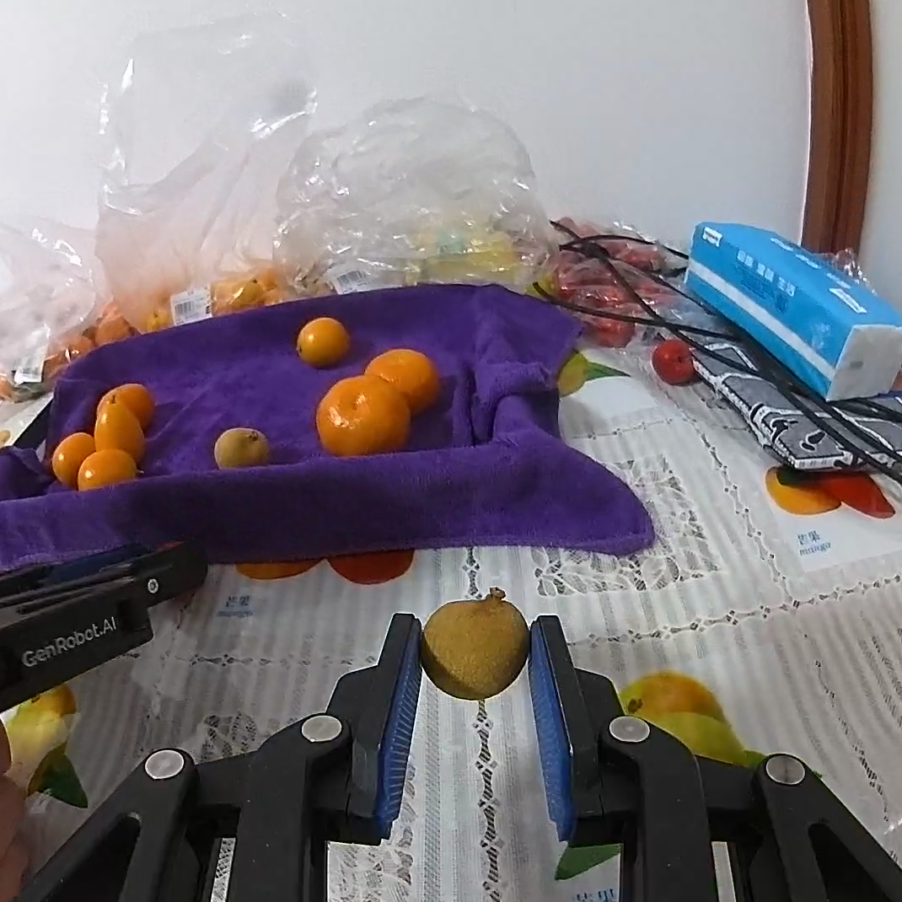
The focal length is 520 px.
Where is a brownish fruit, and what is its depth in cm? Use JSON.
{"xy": [475, 655], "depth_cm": 10.8}
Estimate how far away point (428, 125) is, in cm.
21.8
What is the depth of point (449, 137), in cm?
23.1
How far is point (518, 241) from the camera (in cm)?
30.6
